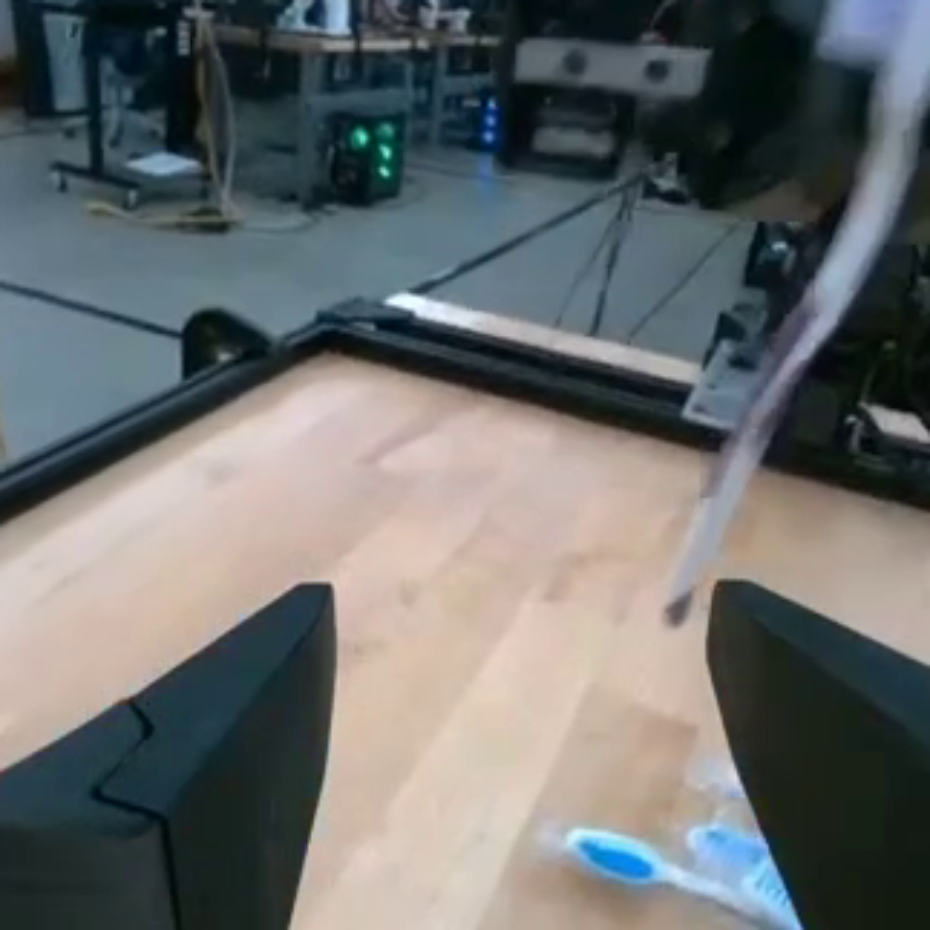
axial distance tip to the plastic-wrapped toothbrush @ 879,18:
62 mm
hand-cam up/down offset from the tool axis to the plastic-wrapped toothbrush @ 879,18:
69 mm up
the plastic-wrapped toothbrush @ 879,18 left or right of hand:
right
